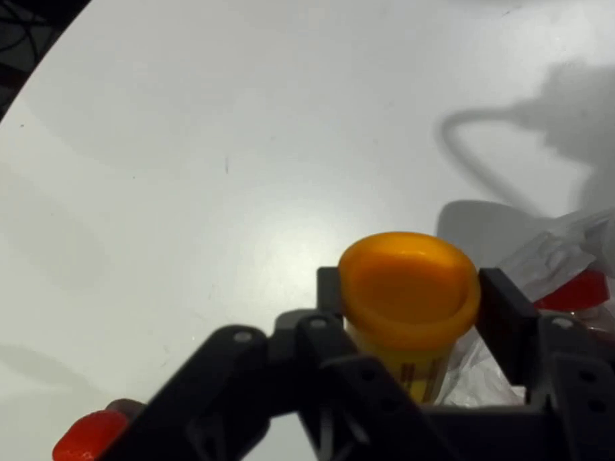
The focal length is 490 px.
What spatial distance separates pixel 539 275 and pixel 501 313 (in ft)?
0.360

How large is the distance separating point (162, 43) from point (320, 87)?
0.109 meters

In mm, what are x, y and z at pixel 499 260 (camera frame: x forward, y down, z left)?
(277, 17, -109)

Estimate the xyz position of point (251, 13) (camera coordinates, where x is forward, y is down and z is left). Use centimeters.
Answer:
(30.3, -13.4, 3.4)

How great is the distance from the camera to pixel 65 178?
34.4cm

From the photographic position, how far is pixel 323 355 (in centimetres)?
11.0

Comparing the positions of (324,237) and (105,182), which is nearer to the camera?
(324,237)

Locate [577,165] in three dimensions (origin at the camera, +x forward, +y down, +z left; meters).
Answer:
(0.263, -0.036, -0.147)

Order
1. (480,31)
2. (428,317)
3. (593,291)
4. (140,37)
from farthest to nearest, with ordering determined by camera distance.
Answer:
(140,37), (480,31), (593,291), (428,317)

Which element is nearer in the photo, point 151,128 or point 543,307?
point 543,307

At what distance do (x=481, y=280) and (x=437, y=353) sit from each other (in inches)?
1.20

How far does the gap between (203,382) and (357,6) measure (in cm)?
25.2

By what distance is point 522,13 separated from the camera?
0.868ft

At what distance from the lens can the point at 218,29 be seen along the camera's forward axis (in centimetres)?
30.9

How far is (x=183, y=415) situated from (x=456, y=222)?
0.728 feet

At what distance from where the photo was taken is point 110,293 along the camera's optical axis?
1.123 ft

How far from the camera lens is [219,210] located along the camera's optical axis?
1.044 feet

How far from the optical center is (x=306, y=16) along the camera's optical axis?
29.5 centimetres

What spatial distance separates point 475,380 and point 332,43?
0.210 m

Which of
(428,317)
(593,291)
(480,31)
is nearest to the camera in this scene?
(428,317)

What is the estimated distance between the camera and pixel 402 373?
6.17 inches

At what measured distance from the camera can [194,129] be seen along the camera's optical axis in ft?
1.044

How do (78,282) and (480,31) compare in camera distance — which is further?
(78,282)
